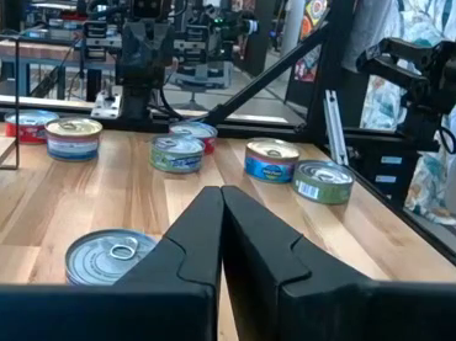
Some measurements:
**For a two-finger grasp, how wide is the silver-lidded can seen at [178, 149]?**
0.080m

**Taking depth into account, what's the distance between the green-labelled can seen at [323, 177] and the red-labelled tin seen at [200, 131]?**
0.230m

**gripper aperture needed for the green-labelled can seen at [323, 177]?**
0.078m

**Would you mind estimating how wide the gold-lidded tin seen at [271, 153] is?**
0.074m

**Estimate how far from the lens the red-labelled tin seen at [200, 131] is.**
0.703m

